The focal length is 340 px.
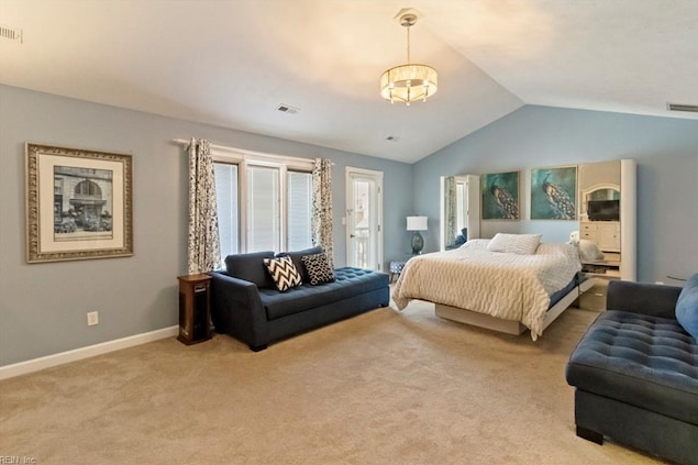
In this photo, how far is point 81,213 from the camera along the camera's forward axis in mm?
3057

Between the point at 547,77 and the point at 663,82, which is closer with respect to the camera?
the point at 663,82

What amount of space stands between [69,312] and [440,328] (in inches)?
144

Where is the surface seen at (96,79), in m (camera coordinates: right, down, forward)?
(-2.11, -1.28, 2.81)

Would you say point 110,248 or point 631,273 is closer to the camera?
point 110,248

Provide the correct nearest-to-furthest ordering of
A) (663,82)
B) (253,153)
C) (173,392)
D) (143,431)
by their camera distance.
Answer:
(143,431) → (173,392) → (663,82) → (253,153)

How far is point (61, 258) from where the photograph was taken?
294 cm

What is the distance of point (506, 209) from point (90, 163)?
574cm

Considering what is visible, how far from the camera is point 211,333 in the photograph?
3624 mm

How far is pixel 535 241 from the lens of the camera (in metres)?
4.73

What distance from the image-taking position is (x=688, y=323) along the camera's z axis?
2209 millimetres

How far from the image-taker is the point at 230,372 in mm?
2779

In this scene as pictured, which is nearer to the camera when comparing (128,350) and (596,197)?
(128,350)

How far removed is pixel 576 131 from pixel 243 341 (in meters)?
5.48

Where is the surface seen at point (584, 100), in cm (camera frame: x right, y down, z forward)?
(304, -170, 432)

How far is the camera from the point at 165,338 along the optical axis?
140 inches

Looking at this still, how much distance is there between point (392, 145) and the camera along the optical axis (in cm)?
578

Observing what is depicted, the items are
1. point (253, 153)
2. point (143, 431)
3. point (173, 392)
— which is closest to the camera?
point (143, 431)

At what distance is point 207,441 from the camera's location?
1928 millimetres

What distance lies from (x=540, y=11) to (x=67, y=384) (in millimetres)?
4378

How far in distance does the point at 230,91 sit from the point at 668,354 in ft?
13.1

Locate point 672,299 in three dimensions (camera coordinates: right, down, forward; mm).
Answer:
(2539, 526, 2634)

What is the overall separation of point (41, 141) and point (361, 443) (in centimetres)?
343
